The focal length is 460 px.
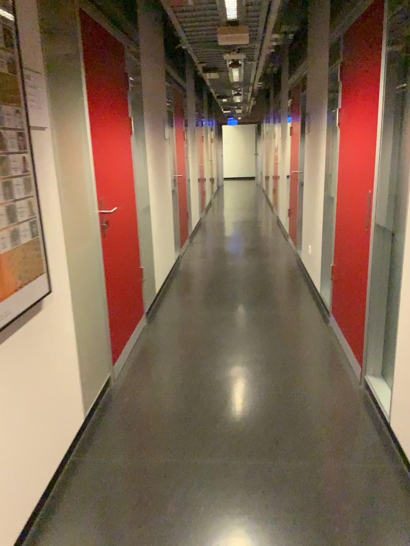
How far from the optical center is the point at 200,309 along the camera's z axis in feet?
13.3

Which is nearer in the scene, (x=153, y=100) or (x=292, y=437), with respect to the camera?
(x=292, y=437)

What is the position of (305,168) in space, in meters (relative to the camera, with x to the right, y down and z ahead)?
(1.06, -1.03, 4.77)

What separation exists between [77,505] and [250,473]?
74 centimetres

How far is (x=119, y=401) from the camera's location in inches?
103

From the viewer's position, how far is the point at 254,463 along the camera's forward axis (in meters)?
2.07

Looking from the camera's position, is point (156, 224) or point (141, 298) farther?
point (156, 224)

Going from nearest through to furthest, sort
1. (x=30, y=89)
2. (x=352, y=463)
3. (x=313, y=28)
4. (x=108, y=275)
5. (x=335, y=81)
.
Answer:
(x=30, y=89)
(x=352, y=463)
(x=108, y=275)
(x=335, y=81)
(x=313, y=28)

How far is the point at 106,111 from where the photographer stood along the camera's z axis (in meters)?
2.79

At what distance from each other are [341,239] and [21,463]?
242 cm

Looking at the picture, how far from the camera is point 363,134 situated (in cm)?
269

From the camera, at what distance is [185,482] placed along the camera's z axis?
6.45 ft

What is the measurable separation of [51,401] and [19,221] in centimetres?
78

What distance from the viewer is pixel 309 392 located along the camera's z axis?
2635mm

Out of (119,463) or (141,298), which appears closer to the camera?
(119,463)

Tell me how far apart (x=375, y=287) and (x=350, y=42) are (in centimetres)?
152

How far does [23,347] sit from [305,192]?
147 inches

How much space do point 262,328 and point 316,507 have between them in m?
1.84

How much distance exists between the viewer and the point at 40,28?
6.41 ft

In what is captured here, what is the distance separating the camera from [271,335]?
3.46m

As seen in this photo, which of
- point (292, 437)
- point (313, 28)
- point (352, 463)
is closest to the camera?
point (352, 463)

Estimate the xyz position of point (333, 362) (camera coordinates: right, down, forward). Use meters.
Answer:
(0.84, 0.63, 2.98)

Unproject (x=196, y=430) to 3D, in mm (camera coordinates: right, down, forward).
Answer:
(-39, 837, 2324)
